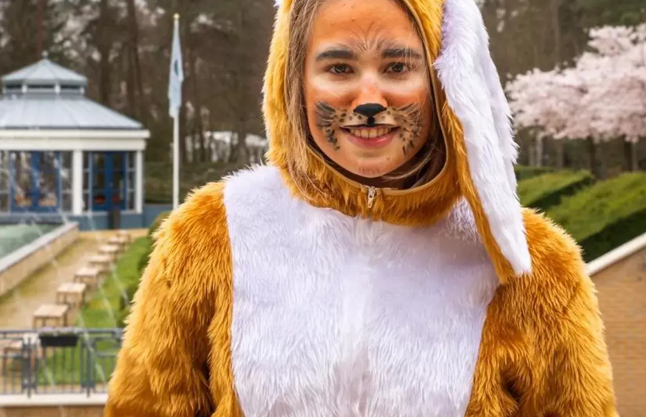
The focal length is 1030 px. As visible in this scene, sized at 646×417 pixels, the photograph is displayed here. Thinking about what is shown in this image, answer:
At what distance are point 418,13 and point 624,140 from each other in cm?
1872

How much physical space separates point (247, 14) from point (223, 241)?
64.1 ft

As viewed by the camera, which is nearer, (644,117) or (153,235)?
(153,235)

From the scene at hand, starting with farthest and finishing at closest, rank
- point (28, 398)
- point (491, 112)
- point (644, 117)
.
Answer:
point (644, 117), point (28, 398), point (491, 112)

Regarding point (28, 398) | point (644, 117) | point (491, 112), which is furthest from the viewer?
point (644, 117)

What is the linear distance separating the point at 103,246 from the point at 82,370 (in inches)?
241

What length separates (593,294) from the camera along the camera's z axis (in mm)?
1362

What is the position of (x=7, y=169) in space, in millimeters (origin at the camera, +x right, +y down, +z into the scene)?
(-5849, -727, 19364)

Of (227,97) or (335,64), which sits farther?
(227,97)

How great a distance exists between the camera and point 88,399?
10693mm

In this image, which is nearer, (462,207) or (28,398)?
(462,207)

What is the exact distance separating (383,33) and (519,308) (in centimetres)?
40

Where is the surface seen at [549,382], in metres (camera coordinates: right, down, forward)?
(0.29, 0.22, 1.31)

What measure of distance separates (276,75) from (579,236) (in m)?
12.7

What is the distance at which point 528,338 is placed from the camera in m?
1.31

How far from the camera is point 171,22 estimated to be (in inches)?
831

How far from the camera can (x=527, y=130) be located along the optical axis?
2040cm

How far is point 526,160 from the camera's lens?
70.0 ft

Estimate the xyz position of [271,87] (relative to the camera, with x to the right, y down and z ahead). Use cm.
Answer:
(-7, -17, 142)

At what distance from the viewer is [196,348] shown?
1366mm

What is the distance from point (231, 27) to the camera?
20.6 m

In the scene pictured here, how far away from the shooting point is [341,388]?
51.5 inches

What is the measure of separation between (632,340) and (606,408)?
38.3 ft
